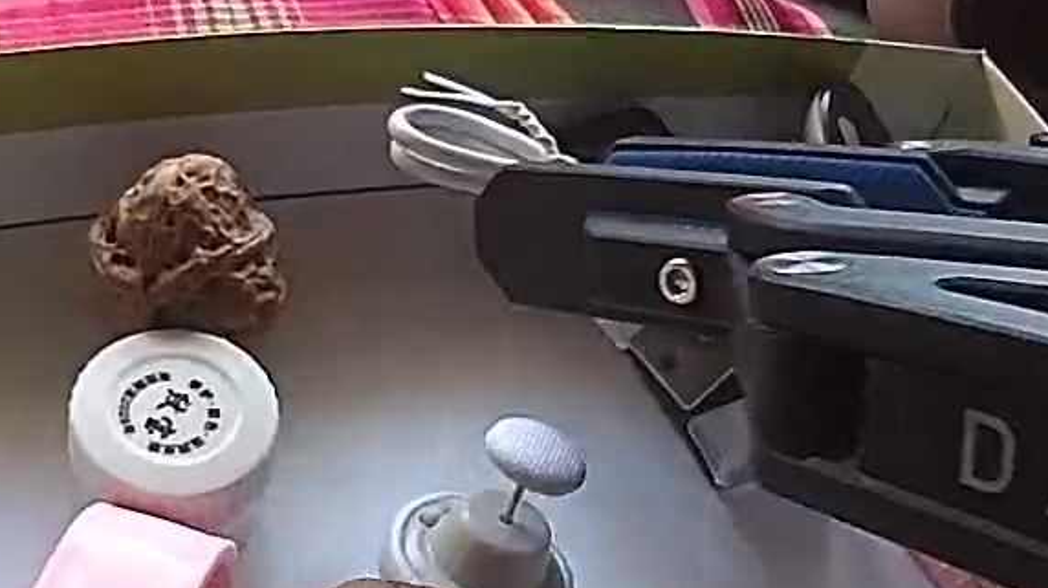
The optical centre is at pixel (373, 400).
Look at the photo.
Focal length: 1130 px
(1) Estimate where the white jar is relative to the camera in 3D, returning x, y, z in meters with axes x right, y down, z forward.
Solution: (-0.025, 0.002, 0.138)
